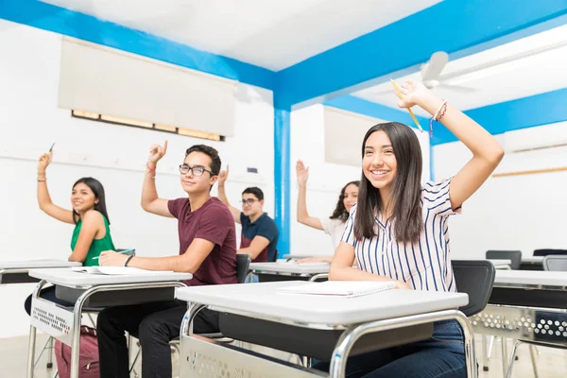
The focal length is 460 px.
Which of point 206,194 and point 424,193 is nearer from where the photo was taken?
point 424,193

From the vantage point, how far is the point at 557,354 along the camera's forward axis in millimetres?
3250

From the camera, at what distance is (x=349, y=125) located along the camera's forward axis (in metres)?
6.52

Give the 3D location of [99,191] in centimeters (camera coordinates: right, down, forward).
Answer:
(-118, 2, 297)

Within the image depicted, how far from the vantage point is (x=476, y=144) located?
127 centimetres

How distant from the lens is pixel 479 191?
7203mm

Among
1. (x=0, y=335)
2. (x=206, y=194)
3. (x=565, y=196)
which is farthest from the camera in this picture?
(x=565, y=196)

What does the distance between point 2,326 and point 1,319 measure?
0.17 feet

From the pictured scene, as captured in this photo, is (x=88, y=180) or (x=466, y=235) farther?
(x=466, y=235)

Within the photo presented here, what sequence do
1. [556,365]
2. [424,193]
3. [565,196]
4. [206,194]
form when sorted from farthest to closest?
[565,196] → [556,365] → [206,194] → [424,193]

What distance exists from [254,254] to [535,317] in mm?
2183

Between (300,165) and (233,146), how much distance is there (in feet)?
6.04

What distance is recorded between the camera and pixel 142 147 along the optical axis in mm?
4562

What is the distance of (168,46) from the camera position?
482 cm

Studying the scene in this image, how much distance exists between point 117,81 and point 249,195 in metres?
1.75

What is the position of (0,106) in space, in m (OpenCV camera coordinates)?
(-2.30, -0.67, 3.76)

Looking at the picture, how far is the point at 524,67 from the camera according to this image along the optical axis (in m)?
5.52

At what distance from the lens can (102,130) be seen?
170 inches

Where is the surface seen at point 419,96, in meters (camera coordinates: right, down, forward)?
(0.39, -0.26, 1.32)

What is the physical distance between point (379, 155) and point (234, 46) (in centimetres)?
399

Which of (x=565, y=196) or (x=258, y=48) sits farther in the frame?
(x=565, y=196)

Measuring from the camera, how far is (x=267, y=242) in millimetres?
3613

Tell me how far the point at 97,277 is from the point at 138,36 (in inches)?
145
